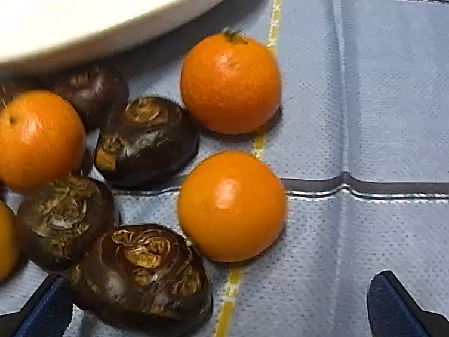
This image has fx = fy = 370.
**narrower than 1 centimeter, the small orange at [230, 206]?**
No

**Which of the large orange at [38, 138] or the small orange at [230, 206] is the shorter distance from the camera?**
The small orange

